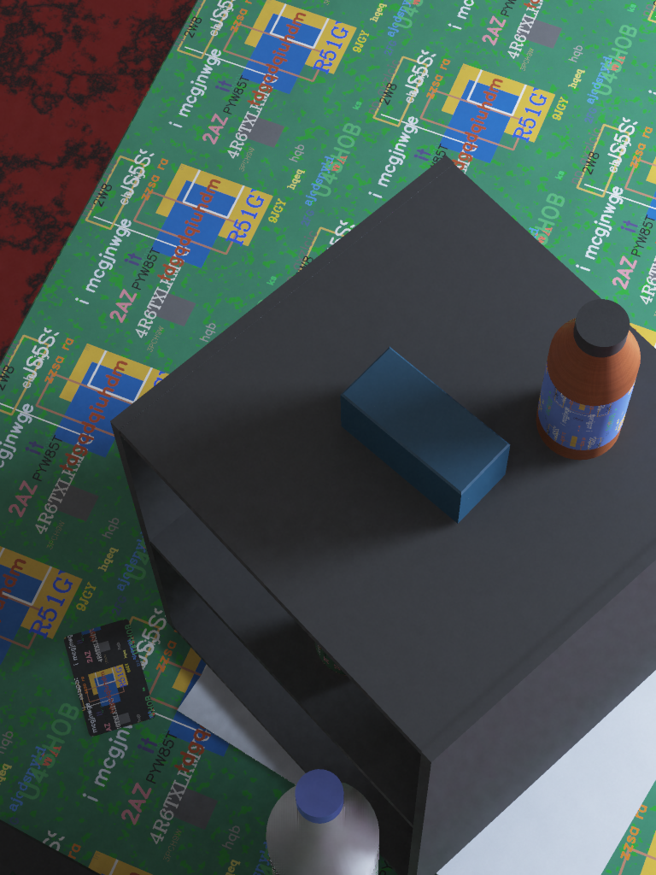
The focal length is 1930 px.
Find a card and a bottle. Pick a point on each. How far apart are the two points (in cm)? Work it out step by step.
Card: at (109, 678), depth ≈ 153.2 cm
Bottle: at (588, 381), depth ≈ 109.0 cm
Difference across the image ≈ 39.0 cm
Depth difference = 153.2 − 109.0 = 44.2 cm
Straight-line distance = √(difference across the image² + depth difference²) = √(39.0² + 44.2²) = 58.9 cm
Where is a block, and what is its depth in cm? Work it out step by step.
Position in the image: (424, 434)
Edges: (357, 378), (490, 489)
Apparent span = √((490 − 357)² + (489 − 378)²) = 173 px
Real span ≈ 10.4 cm
Distance from the camera = focal length × real span / apparent span = 1930 × 10.4 / 173 = 116.0 cm
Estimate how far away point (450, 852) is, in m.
1.437
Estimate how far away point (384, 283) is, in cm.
123.1
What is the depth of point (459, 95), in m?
1.752
